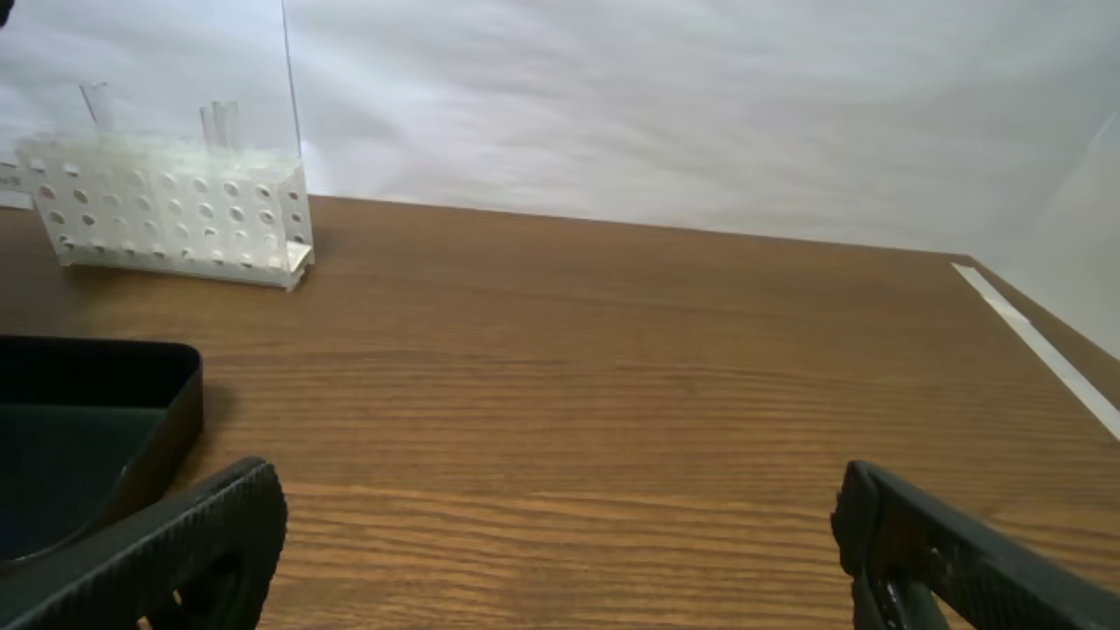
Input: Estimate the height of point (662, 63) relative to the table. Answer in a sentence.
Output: It's 0.166 m up.
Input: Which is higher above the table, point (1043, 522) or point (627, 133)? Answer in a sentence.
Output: Point (627, 133) is higher.
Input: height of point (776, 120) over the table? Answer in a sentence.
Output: Its height is 0.127 m.
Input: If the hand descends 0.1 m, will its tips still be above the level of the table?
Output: Yes.
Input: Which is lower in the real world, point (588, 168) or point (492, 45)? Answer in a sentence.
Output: Point (588, 168) is lower.
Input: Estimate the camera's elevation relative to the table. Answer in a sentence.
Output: The camera is at 0.244 m.
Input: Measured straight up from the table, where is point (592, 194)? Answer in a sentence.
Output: Its height is 0.027 m.
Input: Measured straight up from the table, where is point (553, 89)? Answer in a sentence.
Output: Its height is 0.130 m.
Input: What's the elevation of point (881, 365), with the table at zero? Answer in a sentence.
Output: It's 0.000 m up.
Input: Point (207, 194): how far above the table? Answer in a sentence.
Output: Its height is 0.069 m.
